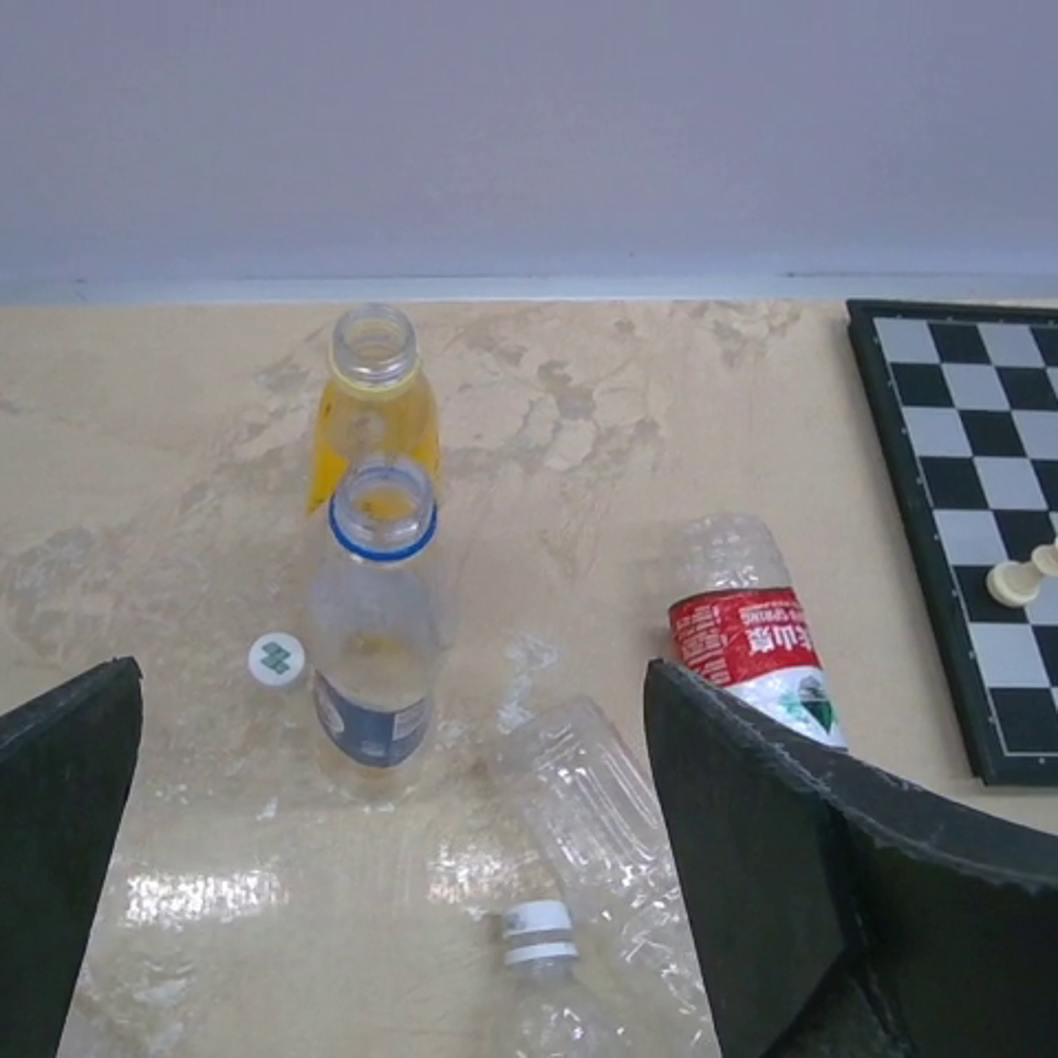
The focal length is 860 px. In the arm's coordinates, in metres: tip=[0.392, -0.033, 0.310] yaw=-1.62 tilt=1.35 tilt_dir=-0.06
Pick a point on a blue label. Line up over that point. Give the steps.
Blue label: at (371, 737)
Where the gripper would land: (383, 890)
Error right in the picture ≈ -0.006 m
Error up in the picture ≈ 0.042 m
Picture right, in the arm's axes = (cos(yaw), sin(yaw)) = (cos(-1.62), sin(-1.62)) = (-0.049, -0.999)
Picture up, in the arm's axes = (-sin(yaw), cos(yaw)) = (0.999, -0.049)
Move = error right × picture right + error up × picture up = -0.006 × (-0.049, -0.999) + 0.042 × (0.999, -0.049) = (0.042, 0.004) m
Target = tip + move = (0.392, -0.033) + (0.042, 0.004) = (0.434, -0.029) m
Length of the move = √(0.042² + 0.004²) = 0.042 m
Lined up before the move (within 0.02 m)? 0.042 ≥ 0.02, so no
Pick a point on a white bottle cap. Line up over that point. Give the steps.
White bottle cap: at (538, 915)
Where the gripper would land: (383, 890)
Error right in the picture ≈ 0.067 m
Error up in the picture ≈ -0.015 m
Picture right, in the arm's axes = (cos(yaw), sin(yaw)) = (cos(-1.62), sin(-1.62)) = (-0.049, -0.999)
Picture up, in the arm's axes = (-sin(yaw), cos(yaw)) = (0.999, -0.049)
Move = error right × picture right + error up × picture up = 0.067 × (-0.049, -0.999) + (-0.015) × (0.999, -0.049) = (-0.018, -0.066) m
Target = tip + move = (0.392, -0.033) + (-0.018, -0.066) = (0.374, -0.099) m
Length of the move = √((-0.018)² + (-0.066)²) = 0.068 m
Lined up before the move (within 0.02 m)? 0.068 ≥ 0.02, so no
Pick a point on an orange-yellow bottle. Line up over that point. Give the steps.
Orange-yellow bottle: at (375, 402)
Where the gripper would land: (383, 890)
Error right in the picture ≈ -0.007 m
Error up in the picture ≈ 0.129 m
Picture right, in the arm's axes = (cos(yaw), sin(yaw)) = (cos(-1.62), sin(-1.62)) = (-0.049, -0.999)
Picture up, in the arm's axes = (-sin(yaw), cos(yaw)) = (0.999, -0.049)
Move = error right × picture right + error up × picture up = -0.007 × (-0.049, -0.999) + 0.129 × (0.999, -0.049) = (0.129, 0.001) m
Target = tip + move = (0.392, -0.033) + (0.129, 0.001) = (0.521, -0.032) m
Length of the move = √(0.129² + 0.001²) = 0.129 m
Lined up before the move (within 0.02 m)? 0.129 ≥ 0.02, so no
